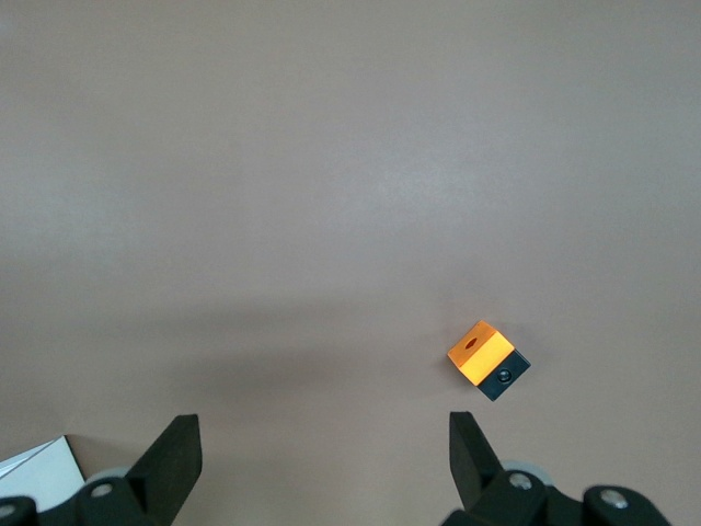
Operator: what is distance between point 424,504 and point 376,203
Options: 9.2 in | 18.4 in
Robot: 18.4 in
Operator: If you measured straight from point 151,197 to point 310,409 with a ruler, what would you get?
Options: 15.3 in | 28.1 in
Robot: 15.3 in
Operator: Say the depth of point 415,70.
Options: 15.2 in | 23.3 in
Robot: 23.3 in
Operator: In three-dimensional space, how far apart are point 100,340 and point 415,70?
Options: 81.6 in | 54.1 in | 23.8 in | 35.9 in
Robot: 23.8 in
Operator: Give me the range from the camera to point 376,203.
Options: 49.2 in | 24.0 in
Robot: 24.0 in
